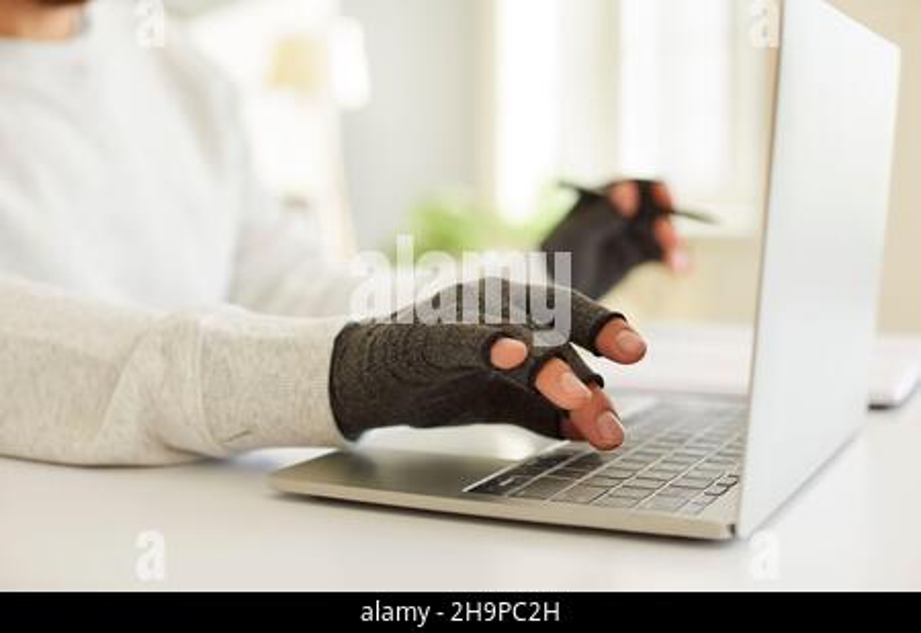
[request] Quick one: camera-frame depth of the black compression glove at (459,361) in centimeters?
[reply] 90.8 cm
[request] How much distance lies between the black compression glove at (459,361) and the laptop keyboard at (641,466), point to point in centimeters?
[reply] 12.6 cm
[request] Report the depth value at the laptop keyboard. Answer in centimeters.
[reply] 97.2 cm
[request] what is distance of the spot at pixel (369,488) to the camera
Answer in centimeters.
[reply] 93.2 cm
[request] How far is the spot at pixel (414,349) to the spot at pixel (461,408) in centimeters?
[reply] 8.4 cm
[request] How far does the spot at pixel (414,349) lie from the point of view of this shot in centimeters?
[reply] 92.6 cm
